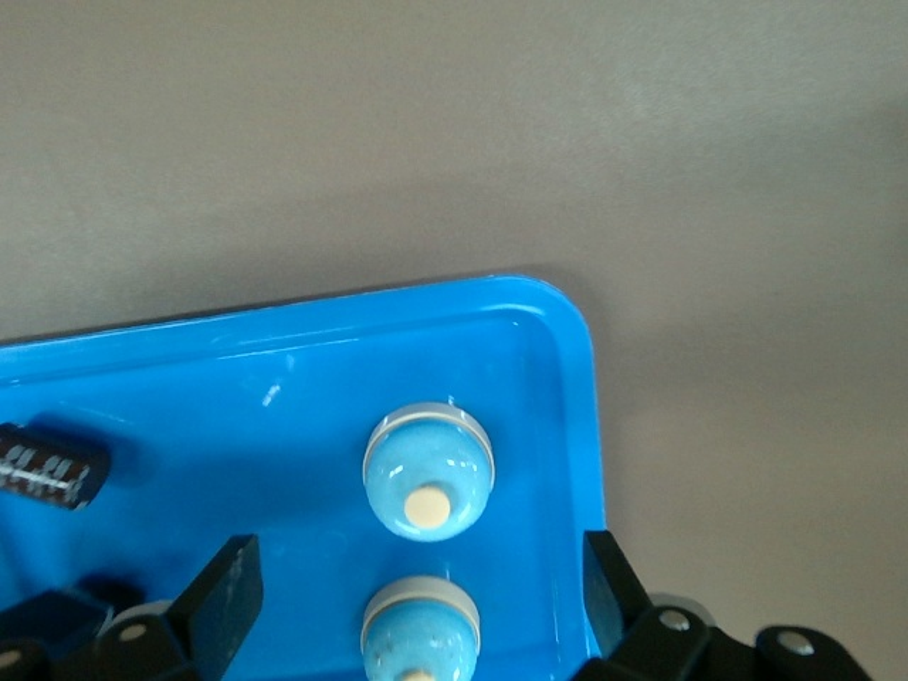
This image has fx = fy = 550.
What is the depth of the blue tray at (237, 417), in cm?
27.2
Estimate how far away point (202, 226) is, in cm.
24.9
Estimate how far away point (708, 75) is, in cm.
23.5
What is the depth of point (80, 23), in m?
0.227
